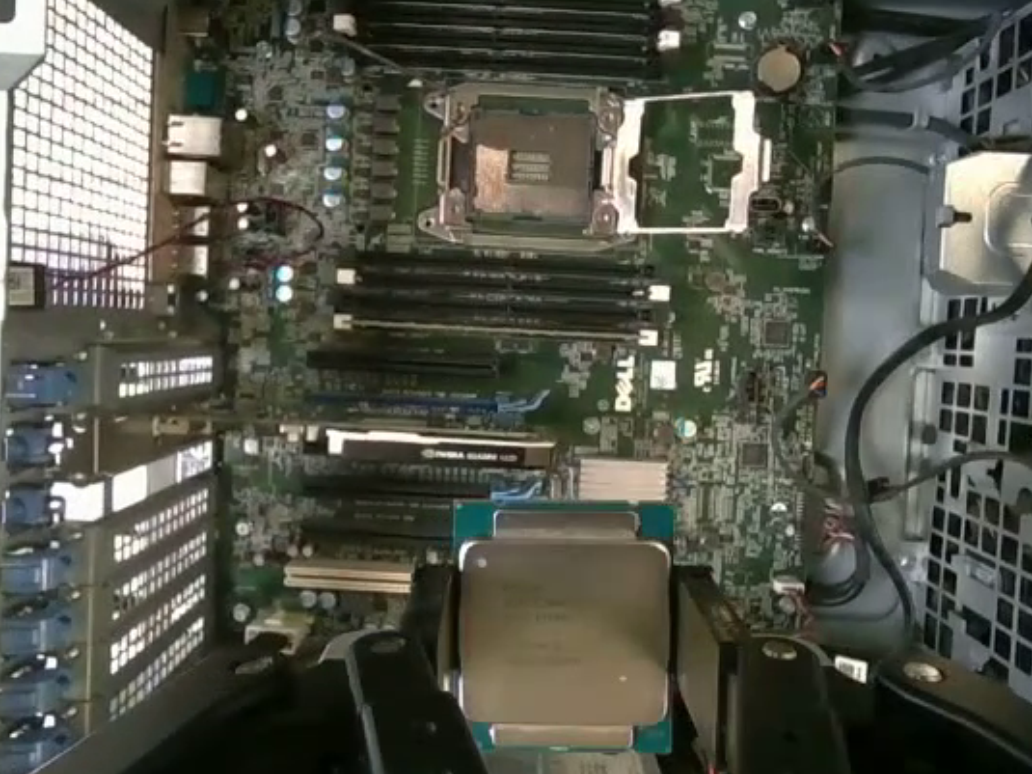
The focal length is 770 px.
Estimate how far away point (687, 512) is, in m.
0.367
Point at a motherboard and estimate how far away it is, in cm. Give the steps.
Pixel: (517, 263)
Edges: (211, 295), (820, 316)
Size in pixels = sqrt((820 - 211)^2 + (316 - 295)^2) = 609 px
Real size: about 28.9 cm
Distance = focal length * real size / size in pixels = 770 * 28.9 / 609 = 36.5 cm
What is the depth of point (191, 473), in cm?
33.8
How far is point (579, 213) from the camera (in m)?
0.357
